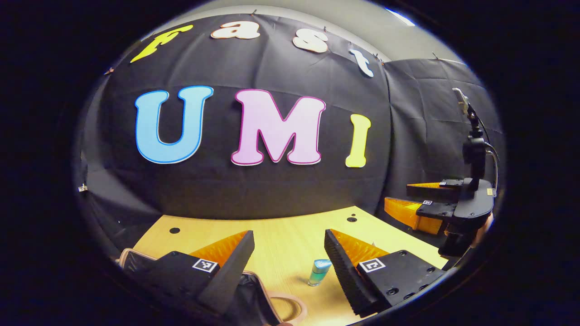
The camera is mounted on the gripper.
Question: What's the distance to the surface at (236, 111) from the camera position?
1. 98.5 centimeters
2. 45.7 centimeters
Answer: 2. 45.7 centimeters

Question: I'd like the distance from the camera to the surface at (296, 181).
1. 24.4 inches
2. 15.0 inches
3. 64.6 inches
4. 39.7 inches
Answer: 1. 24.4 inches

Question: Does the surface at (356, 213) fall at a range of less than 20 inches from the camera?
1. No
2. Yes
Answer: 1. No

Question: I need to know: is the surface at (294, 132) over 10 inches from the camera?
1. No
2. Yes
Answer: 2. Yes

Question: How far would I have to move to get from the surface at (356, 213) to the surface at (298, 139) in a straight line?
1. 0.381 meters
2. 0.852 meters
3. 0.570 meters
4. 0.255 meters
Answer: 3. 0.570 meters

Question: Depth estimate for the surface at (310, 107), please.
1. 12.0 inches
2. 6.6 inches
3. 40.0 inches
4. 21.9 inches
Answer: 4. 21.9 inches

